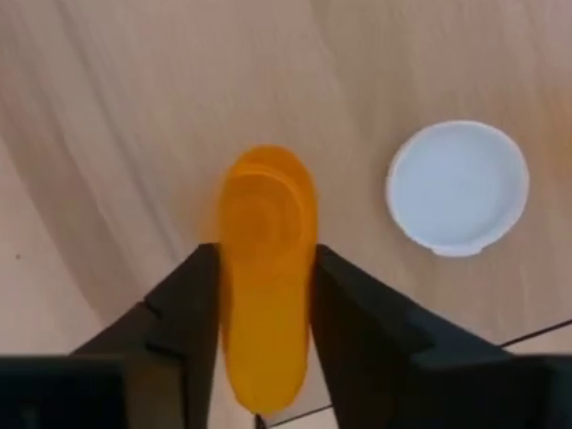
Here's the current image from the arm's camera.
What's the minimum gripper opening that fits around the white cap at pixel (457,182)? I'd put it at 0.048 m.
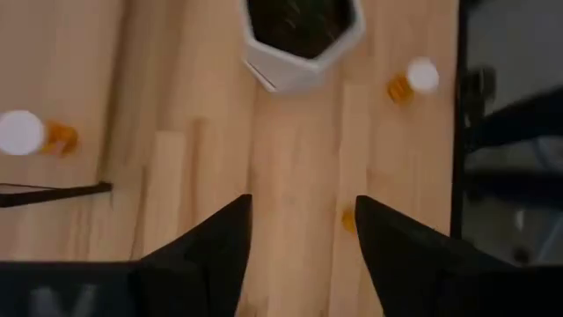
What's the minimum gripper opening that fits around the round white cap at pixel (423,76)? I'd put it at 0.046 m.
